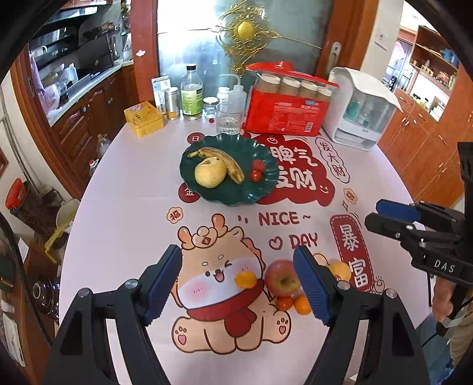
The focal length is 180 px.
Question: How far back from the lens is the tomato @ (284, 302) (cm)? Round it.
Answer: 27

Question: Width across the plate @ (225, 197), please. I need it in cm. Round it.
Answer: 24

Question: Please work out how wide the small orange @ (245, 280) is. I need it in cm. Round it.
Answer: 4

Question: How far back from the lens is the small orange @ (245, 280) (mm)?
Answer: 284

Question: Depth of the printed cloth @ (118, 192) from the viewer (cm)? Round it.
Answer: 38

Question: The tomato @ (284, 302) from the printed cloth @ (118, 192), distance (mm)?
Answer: 436

